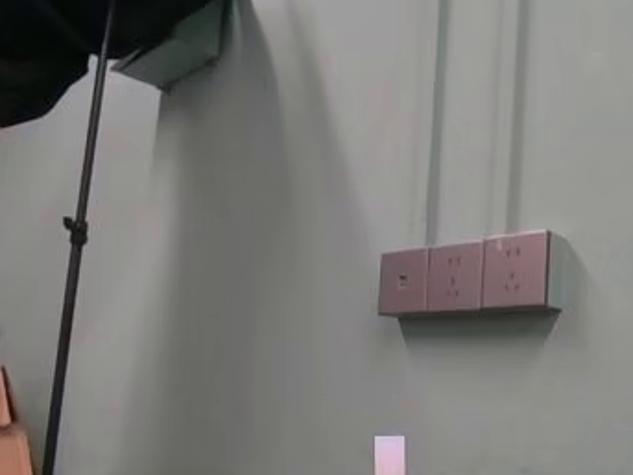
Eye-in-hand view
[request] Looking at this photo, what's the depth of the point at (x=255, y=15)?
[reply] 1.45 m.
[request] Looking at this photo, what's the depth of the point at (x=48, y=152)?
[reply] 2.25 m.
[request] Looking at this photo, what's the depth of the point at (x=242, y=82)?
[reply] 1.44 m.
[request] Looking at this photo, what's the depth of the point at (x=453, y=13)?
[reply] 1.04 m.
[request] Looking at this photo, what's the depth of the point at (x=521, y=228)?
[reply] 0.88 m.
